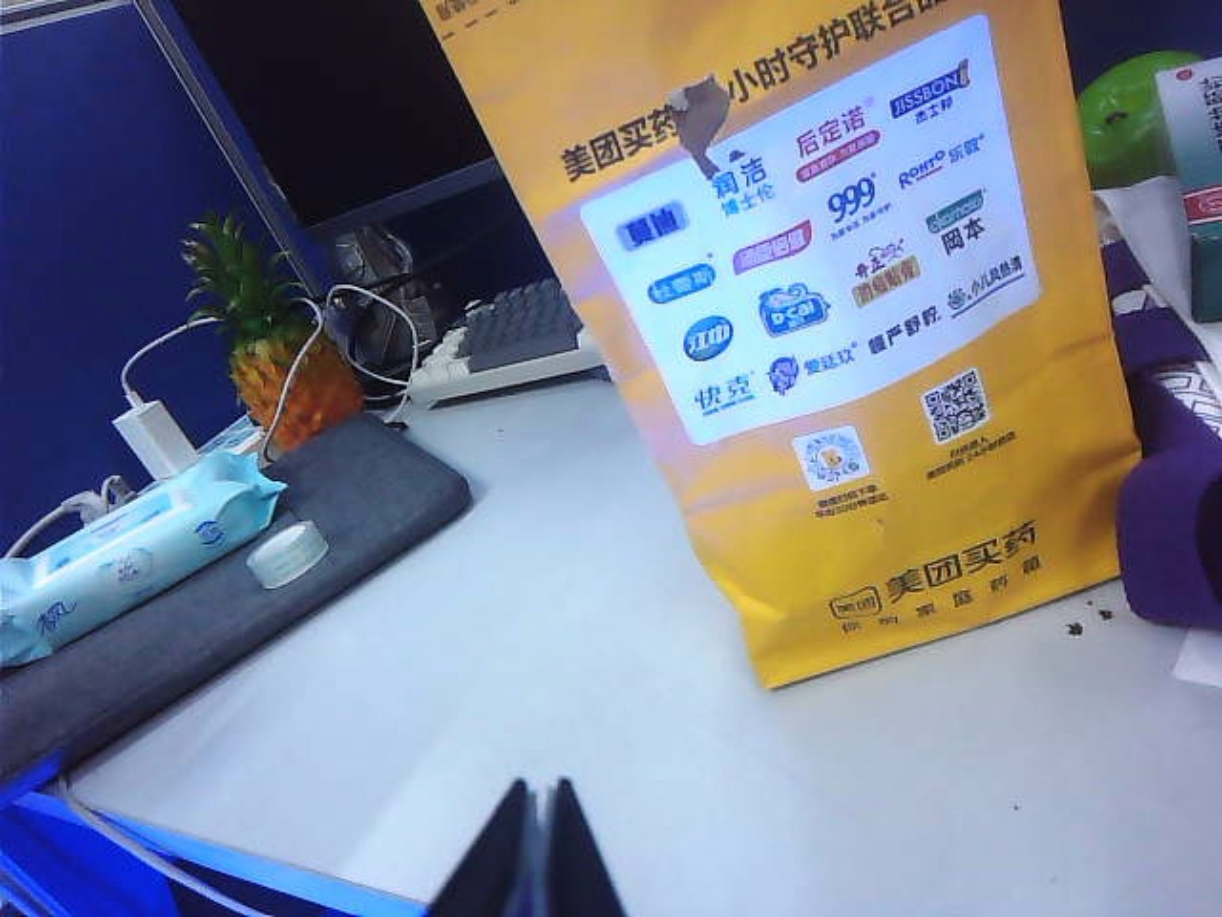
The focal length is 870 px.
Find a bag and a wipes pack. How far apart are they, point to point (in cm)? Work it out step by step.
Bag: pixel (825, 256), depth: about 24.3 cm
Wipes pack: pixel (201, 514), depth: about 62.0 cm
Difference in the image plane: about 36.9 cm
Depth difference = 62.0 - 24.3 = 37.7 cm
Total distance = sqrt(difference in the image plane^2 + depth difference^2) = sqrt(36.9^2 + 37.7^2) = 52.8 cm
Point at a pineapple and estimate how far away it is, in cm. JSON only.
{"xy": [249, 295], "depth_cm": 76.7}
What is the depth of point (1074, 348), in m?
0.270
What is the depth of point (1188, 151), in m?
0.334
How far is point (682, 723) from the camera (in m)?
0.338
